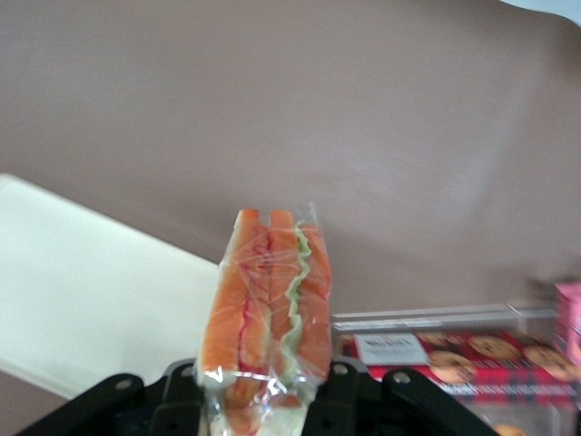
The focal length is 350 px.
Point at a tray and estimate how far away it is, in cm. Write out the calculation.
Pixel: (82, 301)
Opposite edges: (46, 389), (117, 222)
Span in pixels = √((117 − 46)² + (389 − 222)²) = 181 px
Real span ≈ 27.2 cm
Distance from the camera = focal length × real span ÷ span in pixels = 350 × 27.2 ÷ 181 = 52.6 cm
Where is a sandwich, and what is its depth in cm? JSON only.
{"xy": [269, 301], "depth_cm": 13.8}
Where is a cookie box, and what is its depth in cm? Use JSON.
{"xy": [455, 351], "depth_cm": 39.3}
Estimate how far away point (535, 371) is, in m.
0.352
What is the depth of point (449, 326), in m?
0.460
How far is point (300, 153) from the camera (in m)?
0.464
